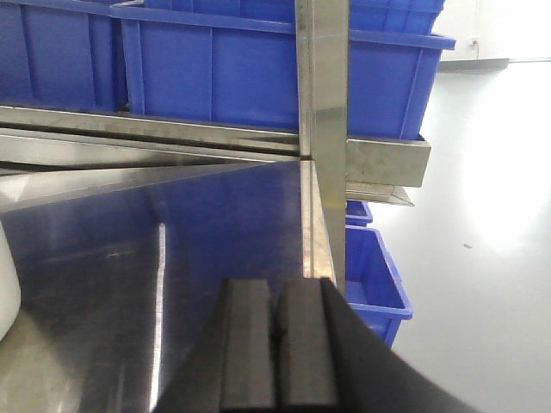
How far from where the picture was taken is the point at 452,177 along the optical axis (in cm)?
204.0

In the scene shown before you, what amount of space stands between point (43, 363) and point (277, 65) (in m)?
0.445

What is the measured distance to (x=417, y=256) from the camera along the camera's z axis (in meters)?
1.397

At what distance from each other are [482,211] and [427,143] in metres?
1.262

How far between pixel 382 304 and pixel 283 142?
25.87 inches

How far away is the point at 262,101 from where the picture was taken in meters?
0.603

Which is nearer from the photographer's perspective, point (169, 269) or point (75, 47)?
point (169, 269)

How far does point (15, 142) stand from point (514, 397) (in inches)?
43.32

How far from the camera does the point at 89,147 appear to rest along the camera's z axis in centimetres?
60.2

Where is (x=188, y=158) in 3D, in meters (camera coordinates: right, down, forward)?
(-0.124, -0.049, 0.606)

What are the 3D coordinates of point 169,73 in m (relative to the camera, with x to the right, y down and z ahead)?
(-0.150, -0.169, 0.604)

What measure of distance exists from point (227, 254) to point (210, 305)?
6.7 centimetres

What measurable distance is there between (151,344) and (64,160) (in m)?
0.427

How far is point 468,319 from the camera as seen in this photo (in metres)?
1.128

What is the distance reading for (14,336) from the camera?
29.0cm

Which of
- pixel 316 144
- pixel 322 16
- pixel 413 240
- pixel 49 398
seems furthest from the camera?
pixel 413 240

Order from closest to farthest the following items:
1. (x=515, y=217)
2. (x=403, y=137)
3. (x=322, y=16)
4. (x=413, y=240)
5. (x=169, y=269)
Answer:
1. (x=169, y=269)
2. (x=322, y=16)
3. (x=403, y=137)
4. (x=413, y=240)
5. (x=515, y=217)

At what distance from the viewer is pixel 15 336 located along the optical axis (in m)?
0.290

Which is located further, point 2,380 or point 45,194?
point 45,194

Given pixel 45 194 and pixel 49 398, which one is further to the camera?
pixel 45 194

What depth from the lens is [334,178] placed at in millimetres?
597

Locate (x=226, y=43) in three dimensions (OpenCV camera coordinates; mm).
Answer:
(-64, -200, 570)

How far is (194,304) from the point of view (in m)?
0.316
